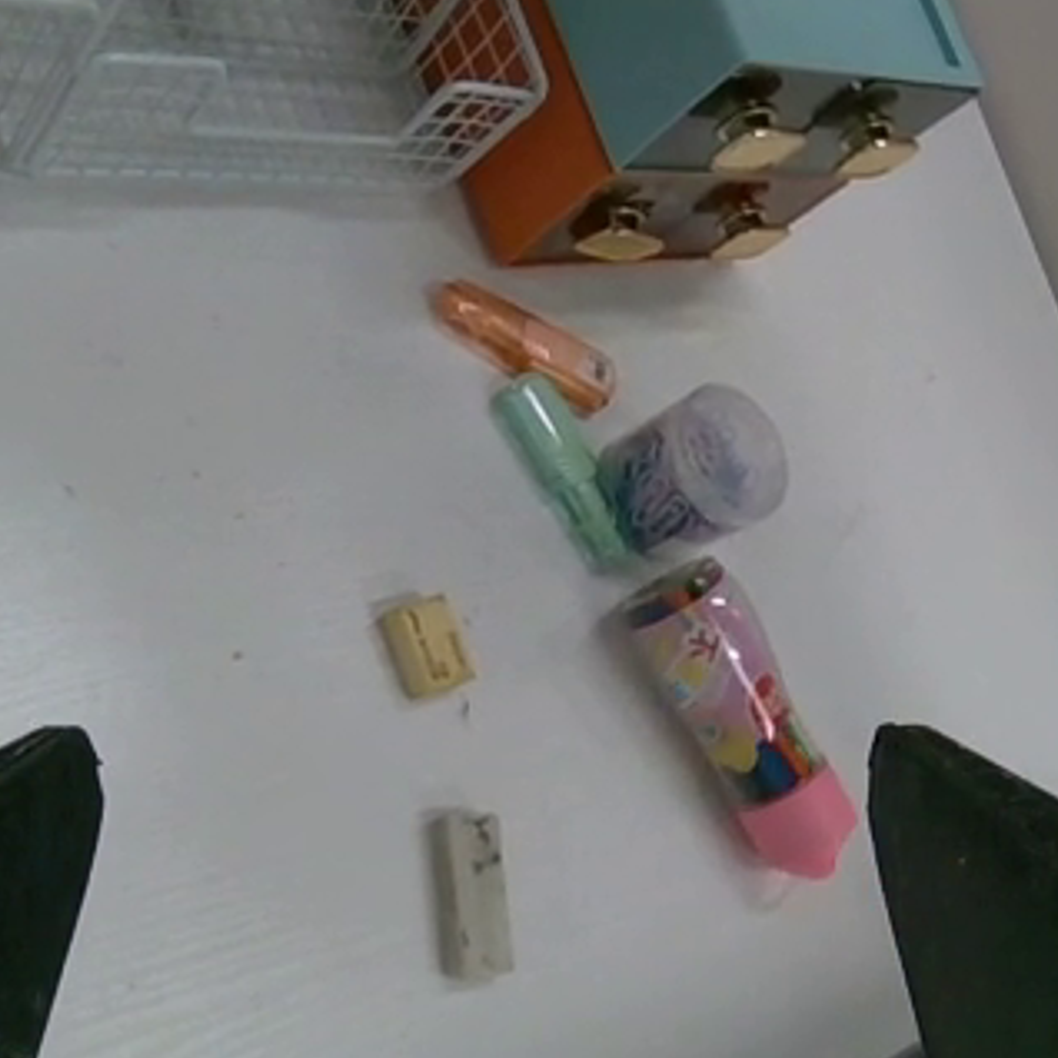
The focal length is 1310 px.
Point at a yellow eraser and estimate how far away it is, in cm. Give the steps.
Location: (424, 633)
Endpoints: (412, 604), (444, 691)
Size in pixels = √((444 - 412)² + (691 - 604)²) = 93 px
Actual size ≈ 3.2 cm
Depth = focal length × actual size / size in pixels = 1310 × 3.2 / 93 = 45.1 cm
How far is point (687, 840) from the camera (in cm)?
51.4
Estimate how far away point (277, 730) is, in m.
0.424
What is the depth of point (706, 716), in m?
0.506
